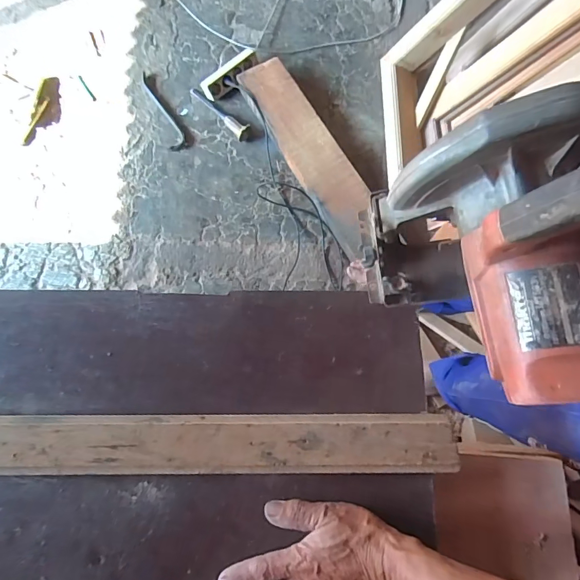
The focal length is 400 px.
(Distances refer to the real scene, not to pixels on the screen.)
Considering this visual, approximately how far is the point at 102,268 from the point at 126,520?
0.92 metres

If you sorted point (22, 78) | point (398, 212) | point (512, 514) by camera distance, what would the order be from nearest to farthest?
1. point (398, 212)
2. point (512, 514)
3. point (22, 78)

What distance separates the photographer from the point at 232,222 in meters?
1.22

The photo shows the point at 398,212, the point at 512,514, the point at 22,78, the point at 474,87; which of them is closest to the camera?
the point at 398,212

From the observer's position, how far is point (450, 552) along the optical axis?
431 mm

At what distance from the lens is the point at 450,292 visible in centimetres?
40.8

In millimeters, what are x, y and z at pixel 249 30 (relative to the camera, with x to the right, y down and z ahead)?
(-136, -874, 1353)

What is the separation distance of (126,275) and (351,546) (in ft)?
3.34

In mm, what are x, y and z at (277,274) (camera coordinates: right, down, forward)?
(-37, -45, 1195)

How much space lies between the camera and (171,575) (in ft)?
1.31

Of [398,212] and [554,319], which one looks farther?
[398,212]

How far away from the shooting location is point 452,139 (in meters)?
0.31

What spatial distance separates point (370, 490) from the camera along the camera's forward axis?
419mm

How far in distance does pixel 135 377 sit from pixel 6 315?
163 millimetres

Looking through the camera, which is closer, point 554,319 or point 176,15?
point 554,319

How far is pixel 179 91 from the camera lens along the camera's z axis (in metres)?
1.30

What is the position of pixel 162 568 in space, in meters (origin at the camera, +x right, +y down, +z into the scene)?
(-0.127, 0.278, 0.401)

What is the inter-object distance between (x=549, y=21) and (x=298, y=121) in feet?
2.13

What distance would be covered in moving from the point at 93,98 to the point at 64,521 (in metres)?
1.30

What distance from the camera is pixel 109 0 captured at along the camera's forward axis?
132.9 cm

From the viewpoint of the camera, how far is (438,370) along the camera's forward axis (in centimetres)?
90.0

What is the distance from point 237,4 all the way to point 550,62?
99.5 centimetres

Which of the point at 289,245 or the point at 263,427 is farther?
the point at 289,245
